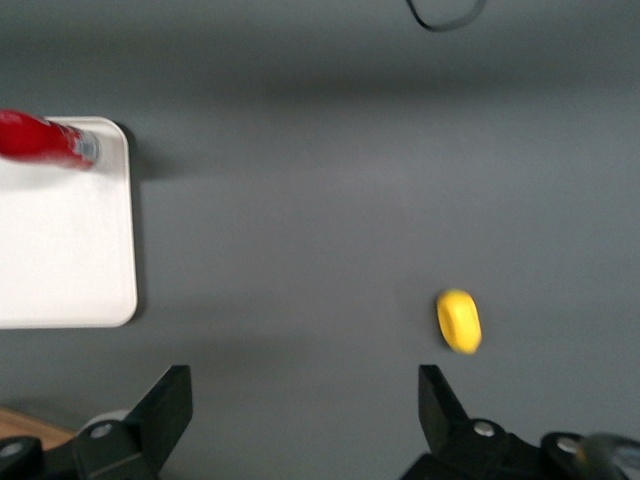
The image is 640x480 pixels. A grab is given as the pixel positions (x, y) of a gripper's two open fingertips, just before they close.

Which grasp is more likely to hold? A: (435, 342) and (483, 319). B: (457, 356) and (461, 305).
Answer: A

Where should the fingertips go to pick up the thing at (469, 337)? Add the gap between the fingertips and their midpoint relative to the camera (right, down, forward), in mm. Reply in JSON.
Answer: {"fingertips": [[431, 326], [479, 308]], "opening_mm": 70, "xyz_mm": [178, 104, 523]}

